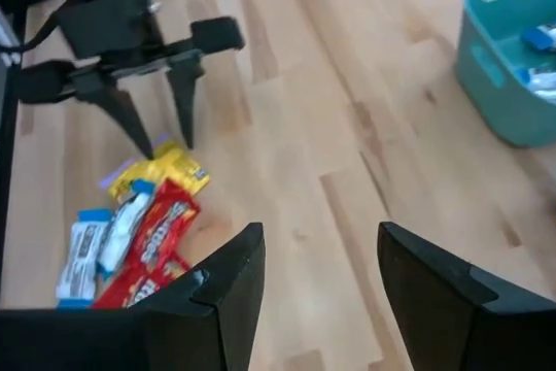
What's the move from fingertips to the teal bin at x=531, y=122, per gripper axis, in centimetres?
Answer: 16.0cm right, 1.3cm up and 14.9cm forward to reach the teal bin at x=531, y=122.
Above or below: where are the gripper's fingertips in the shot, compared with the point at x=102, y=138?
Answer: In the shot, the gripper's fingertips are below the point at x=102, y=138.
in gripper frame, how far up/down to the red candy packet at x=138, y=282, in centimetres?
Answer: The up/down offset of the red candy packet at x=138, y=282 from the tool axis, in the gripper's own frame, is 12.3cm down.
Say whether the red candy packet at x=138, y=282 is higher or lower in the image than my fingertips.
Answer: The red candy packet at x=138, y=282 is lower in the image.
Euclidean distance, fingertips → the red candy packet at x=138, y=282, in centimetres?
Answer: It's 23.9cm.
